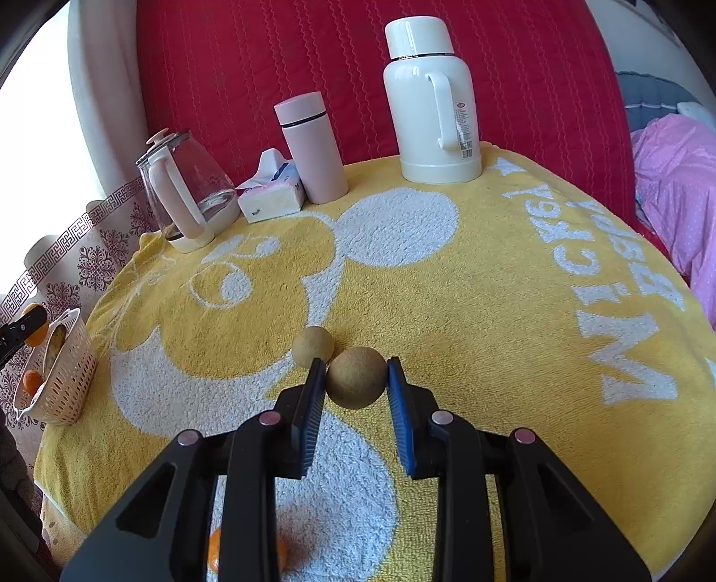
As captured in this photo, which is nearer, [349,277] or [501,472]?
[501,472]

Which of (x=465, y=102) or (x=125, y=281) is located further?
(x=125, y=281)

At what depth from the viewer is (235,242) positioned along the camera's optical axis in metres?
0.352

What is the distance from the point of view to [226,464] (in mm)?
65

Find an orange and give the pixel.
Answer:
(215, 555)

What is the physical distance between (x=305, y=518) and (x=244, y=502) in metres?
0.087

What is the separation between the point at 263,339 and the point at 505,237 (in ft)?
0.745

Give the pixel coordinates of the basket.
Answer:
[67,376]

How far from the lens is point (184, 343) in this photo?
22.6cm

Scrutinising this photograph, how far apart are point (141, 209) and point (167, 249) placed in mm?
437

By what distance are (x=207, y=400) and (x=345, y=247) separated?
0.183m

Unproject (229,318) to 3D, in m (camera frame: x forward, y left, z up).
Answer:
(0.236, 0.117, -0.021)

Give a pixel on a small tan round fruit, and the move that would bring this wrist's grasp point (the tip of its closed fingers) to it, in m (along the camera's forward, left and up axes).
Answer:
(356, 378), offset (-0.022, 0.001, 0.003)

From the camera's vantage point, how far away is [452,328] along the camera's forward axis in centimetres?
17.1

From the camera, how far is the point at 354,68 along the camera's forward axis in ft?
1.868

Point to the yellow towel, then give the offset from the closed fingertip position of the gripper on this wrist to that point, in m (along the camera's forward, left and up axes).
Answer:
(492,291), offset (0.054, -0.099, 0.039)

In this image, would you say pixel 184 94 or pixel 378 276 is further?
pixel 184 94

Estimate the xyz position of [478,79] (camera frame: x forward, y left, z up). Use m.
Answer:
(0.535, -0.344, 0.602)

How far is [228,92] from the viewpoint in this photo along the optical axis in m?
0.606

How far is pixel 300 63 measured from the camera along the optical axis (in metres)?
0.564

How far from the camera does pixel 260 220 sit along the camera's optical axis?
383 millimetres
